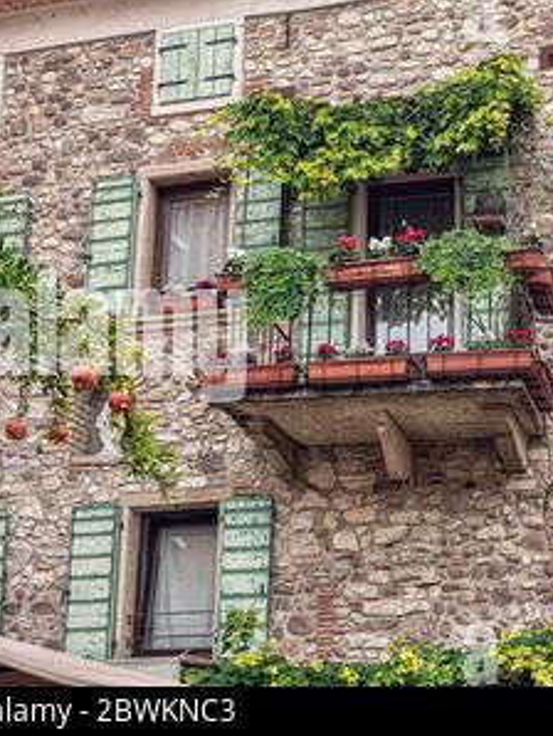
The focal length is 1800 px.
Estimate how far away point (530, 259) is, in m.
12.305
